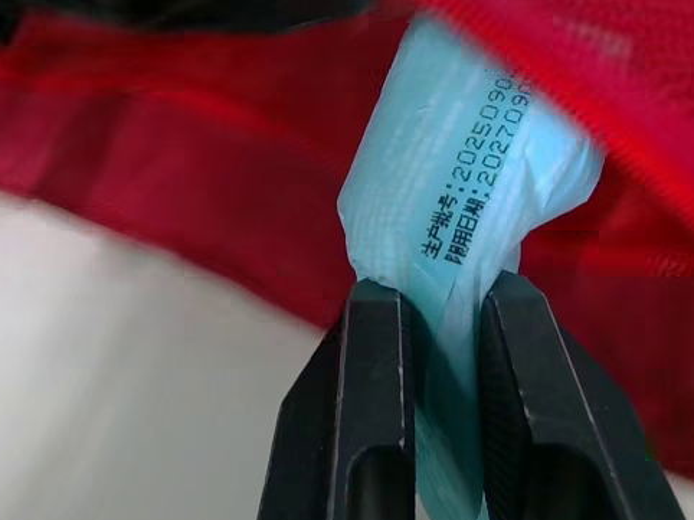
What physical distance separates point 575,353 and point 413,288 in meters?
0.023

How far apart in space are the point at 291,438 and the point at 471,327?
0.094ft

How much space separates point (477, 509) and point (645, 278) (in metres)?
0.054

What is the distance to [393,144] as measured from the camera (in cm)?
8.3

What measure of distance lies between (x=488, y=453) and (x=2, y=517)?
0.373 ft

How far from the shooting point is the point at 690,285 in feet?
0.319

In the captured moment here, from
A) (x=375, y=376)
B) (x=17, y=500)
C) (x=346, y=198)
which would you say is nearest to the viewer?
(x=375, y=376)

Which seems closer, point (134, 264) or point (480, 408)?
point (480, 408)

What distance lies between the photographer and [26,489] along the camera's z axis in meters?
0.127

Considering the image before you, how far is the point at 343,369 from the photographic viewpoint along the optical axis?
66mm

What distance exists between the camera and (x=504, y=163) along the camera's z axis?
7.7 cm

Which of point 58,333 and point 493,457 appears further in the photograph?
point 58,333

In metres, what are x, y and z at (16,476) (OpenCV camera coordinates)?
(-0.074, 0.048, 0.128)

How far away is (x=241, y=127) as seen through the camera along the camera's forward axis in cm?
14.3

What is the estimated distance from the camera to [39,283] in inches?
5.65

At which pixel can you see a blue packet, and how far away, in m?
(472,182), 0.077 m

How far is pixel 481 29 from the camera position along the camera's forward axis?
0.080 meters

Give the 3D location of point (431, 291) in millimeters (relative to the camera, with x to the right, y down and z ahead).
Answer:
(12, 4, 77)
